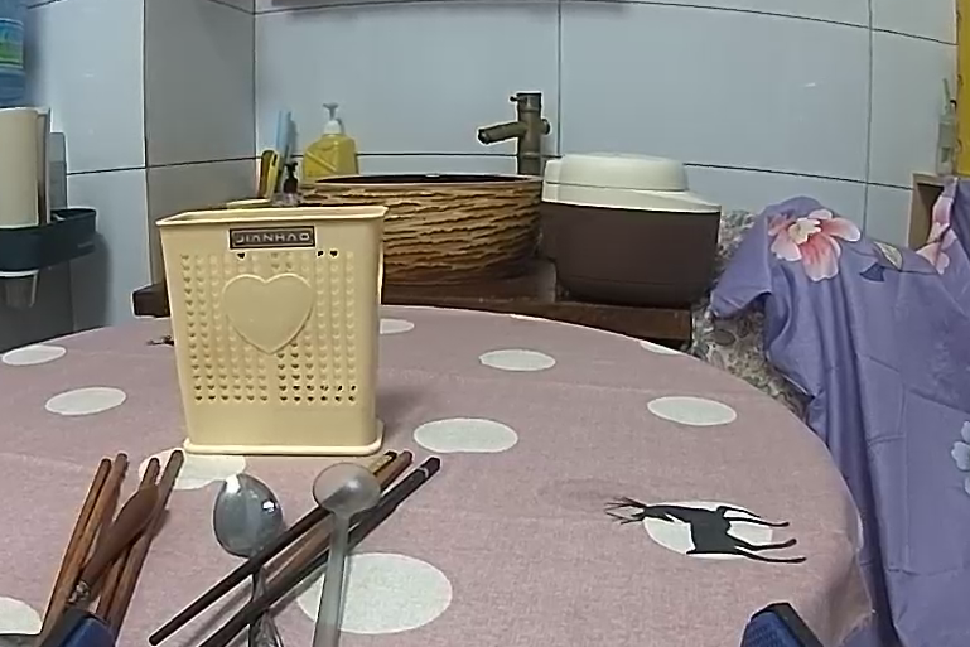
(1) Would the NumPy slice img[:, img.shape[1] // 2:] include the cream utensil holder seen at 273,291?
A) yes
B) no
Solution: B
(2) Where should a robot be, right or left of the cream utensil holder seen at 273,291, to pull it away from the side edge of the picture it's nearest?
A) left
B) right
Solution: B
